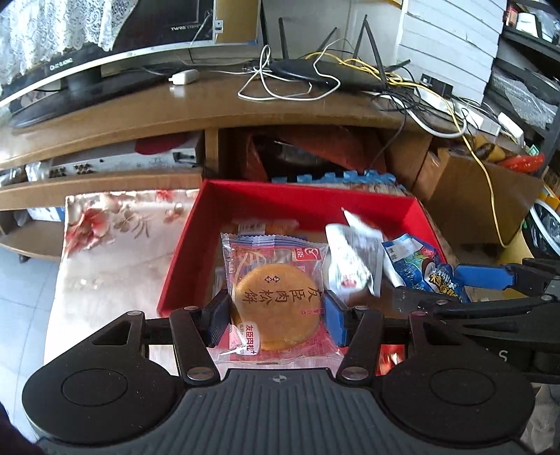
Prompt: Which one is closer up, the wooden TV bench at <209, 108> or the router at <326, 69>?
[A] the router [B] the wooden TV bench
Response: B

Prompt: Nearer to camera: the floral cloth at <115, 238>, or the round golden pastry at <276, 307>?
[A] the floral cloth [B] the round golden pastry
Response: B

Prompt: Say the depth of the red box at <304, 200>.
[A] 51.4 cm [B] 20.5 cm [C] 32.5 cm [D] 81.4 cm
Response: C

Prompt: Range to the cardboard box at <479, 196>?
[A] 200.6 cm [B] 43.7 cm [C] 93.6 cm
Response: B

Prompt: how far away is the point at <199, 280> from the camera in this shot
[A] 5.9 cm [B] 27.0 cm [C] 58.0 cm [D] 12.6 cm
Response: B

Prompt: Work out how far the monitor at <153, 30> is from the camera's viewpoint.
[A] 57.1 cm [B] 35.2 cm
Response: B

Prompt: Which one's further back, the point at <411, 188> or the point at <185, 98>?
[A] the point at <185, 98> [B] the point at <411, 188>
Response: B

Prompt: Is it the point at <329, 43> or the point at <117, 107> that's farther from the camera?
[A] the point at <117, 107> [B] the point at <329, 43>
Response: B

